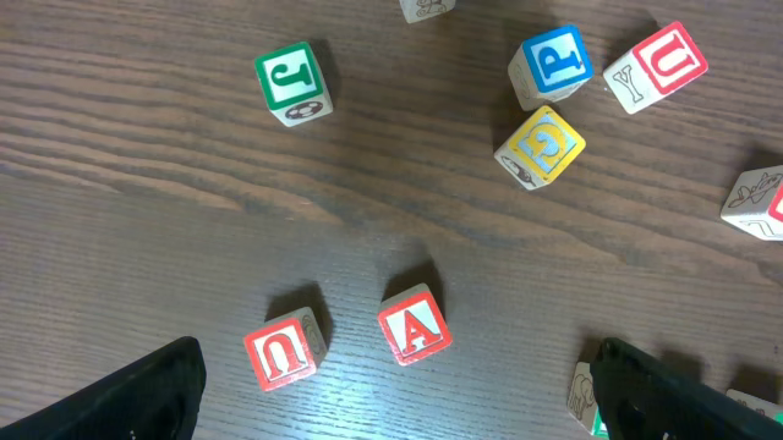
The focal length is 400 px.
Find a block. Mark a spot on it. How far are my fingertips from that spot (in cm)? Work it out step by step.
Where the fingertips would meet: at (390, 361), depth: about 9.5 cm
Block: at (664, 61), depth: about 20.1 cm
Ahead = object depth - fingertip depth = 20.1 - 9.5 = 10.6 cm
Right of the fingertips: about 13.9 cm
Down from the fingertips: about -11.5 cm
Total distance = sqrt(ahead^2 + right^2 + down^2) = sqrt(10.6^2 + 13.9^2 + (-11.5)^2) = 20.9 cm
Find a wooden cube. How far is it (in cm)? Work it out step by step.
Pixel: (286, 346)
Opposite edges: (251, 363), (320, 335)
Apparent span = sqrt((320 - 251)^2 + (363 - 335)^2) = 74 px
Real span: about 3.7 cm
Depth = focal length * real span / apparent span = 400 * 3.7 / 74 = 20.0 cm
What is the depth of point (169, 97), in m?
0.235
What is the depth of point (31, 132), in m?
0.236
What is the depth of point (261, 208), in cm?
23.2
